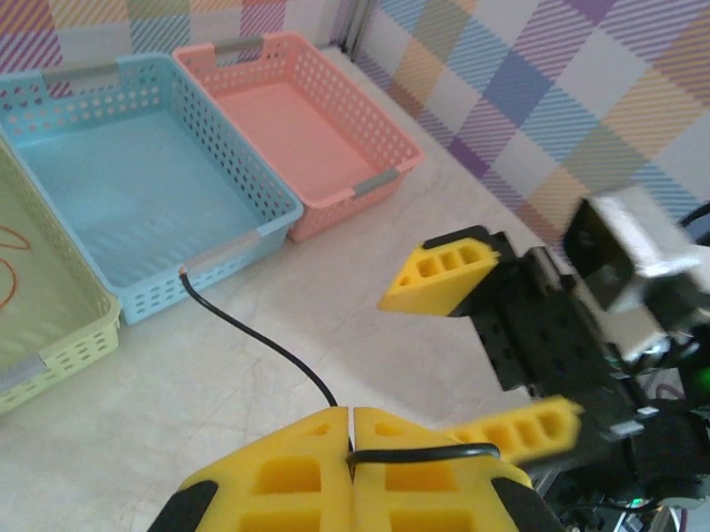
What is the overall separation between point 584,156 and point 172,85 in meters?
0.599

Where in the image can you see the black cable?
[259, 337]

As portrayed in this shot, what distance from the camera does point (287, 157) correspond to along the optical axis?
61.6 cm

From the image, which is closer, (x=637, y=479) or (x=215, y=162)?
(x=637, y=479)

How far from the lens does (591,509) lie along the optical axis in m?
0.460

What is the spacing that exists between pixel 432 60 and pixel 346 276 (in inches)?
18.64

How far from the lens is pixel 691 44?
1.707ft

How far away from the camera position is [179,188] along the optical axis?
1.738 ft

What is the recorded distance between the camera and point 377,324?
516 millimetres

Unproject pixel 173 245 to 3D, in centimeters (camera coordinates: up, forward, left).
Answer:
(2.5, 48.6, 19.6)

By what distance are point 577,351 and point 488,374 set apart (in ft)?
1.101

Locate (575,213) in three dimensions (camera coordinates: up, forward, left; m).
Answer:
(0.024, 0.190, -0.099)

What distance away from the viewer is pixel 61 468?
35.0 centimetres

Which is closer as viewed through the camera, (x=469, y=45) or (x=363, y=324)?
(x=363, y=324)

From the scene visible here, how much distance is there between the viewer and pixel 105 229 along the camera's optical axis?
0.471 m

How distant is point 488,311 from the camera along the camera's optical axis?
0.853ft

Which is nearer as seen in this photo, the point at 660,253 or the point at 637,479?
the point at 660,253

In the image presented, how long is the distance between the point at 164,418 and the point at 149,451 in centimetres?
3.0
